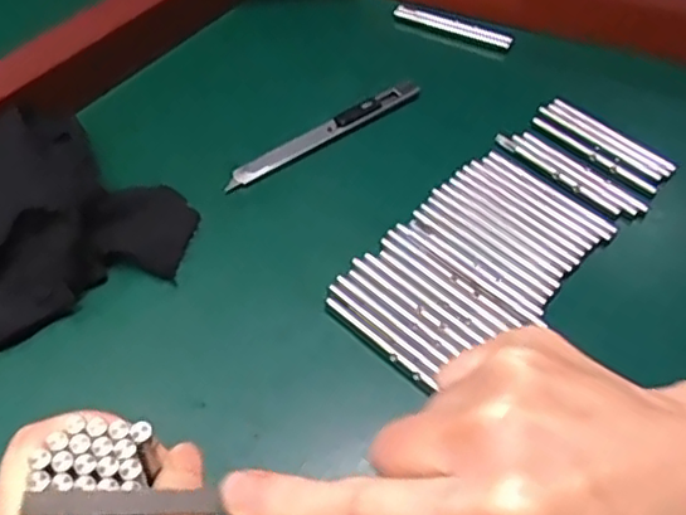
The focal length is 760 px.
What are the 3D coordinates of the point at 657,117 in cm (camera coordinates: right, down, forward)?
(20.5, -9.1, 48.8)

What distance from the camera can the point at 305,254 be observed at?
1.206 feet

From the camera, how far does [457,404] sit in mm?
207

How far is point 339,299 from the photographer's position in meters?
0.350

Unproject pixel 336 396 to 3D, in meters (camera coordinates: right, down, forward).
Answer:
(-0.003, 0.058, 0.325)

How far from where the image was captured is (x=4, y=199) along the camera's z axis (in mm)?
332

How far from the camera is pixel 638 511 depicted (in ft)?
0.606

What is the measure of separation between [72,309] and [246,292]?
0.253ft

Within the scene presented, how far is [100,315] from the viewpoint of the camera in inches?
13.48

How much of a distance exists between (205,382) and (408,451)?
13.9 centimetres

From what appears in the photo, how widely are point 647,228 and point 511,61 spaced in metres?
0.152

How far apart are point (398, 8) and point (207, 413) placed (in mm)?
306

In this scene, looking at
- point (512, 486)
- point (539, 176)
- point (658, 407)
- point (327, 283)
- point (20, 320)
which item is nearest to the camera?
point (512, 486)

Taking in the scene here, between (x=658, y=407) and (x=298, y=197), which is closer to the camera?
(x=658, y=407)

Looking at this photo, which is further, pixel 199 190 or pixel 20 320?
pixel 199 190

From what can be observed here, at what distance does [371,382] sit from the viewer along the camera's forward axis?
32.9 centimetres

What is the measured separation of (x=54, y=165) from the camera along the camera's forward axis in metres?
0.353

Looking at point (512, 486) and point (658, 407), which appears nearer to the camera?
point (512, 486)

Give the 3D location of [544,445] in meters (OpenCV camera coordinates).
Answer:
(0.049, 0.045, 0.188)

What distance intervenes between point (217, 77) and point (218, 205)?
102mm

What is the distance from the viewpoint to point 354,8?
0.498m

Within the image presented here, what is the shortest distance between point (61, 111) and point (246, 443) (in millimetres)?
200

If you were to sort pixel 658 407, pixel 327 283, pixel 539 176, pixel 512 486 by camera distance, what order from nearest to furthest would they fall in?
pixel 512 486, pixel 658 407, pixel 327 283, pixel 539 176
